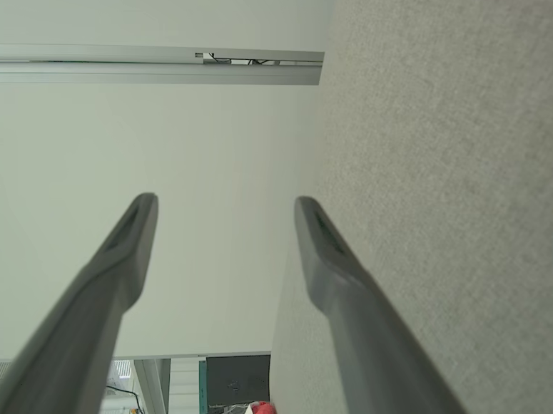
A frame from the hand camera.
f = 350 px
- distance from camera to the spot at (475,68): 0.16 metres
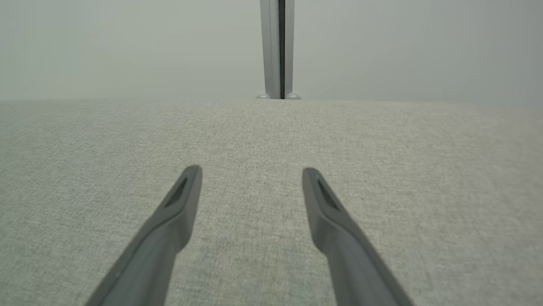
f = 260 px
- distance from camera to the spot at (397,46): 0.51 metres
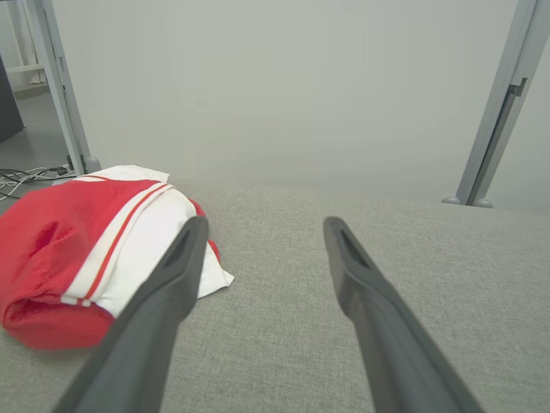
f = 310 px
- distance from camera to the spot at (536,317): 0.24 metres
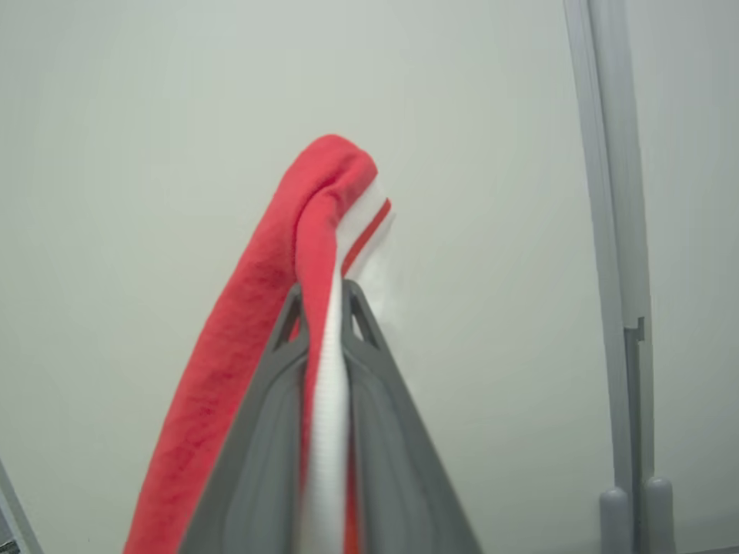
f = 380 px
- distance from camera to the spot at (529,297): 0.53 metres
